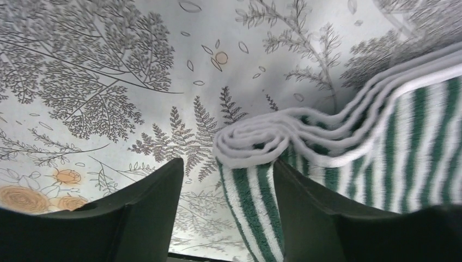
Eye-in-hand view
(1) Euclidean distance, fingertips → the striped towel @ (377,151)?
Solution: 0.105 meters
